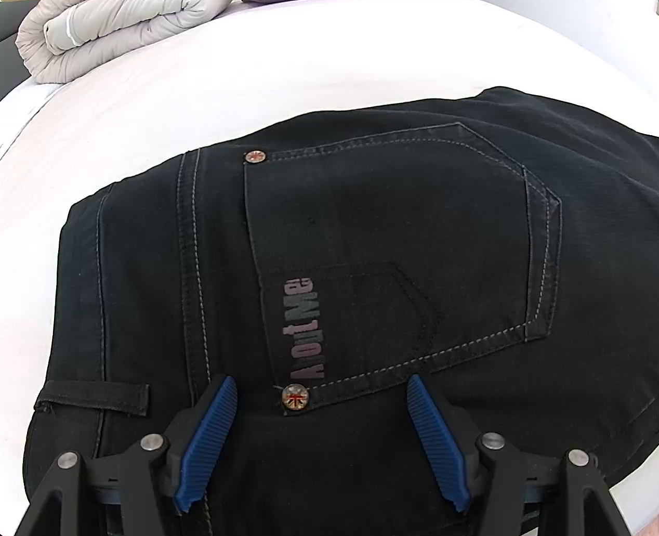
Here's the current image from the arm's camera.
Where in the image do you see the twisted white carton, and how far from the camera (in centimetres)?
I don't see any twisted white carton in this image.
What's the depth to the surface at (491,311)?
~12 centimeters
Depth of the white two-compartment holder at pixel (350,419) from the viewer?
This photo doesn't show any white two-compartment holder.
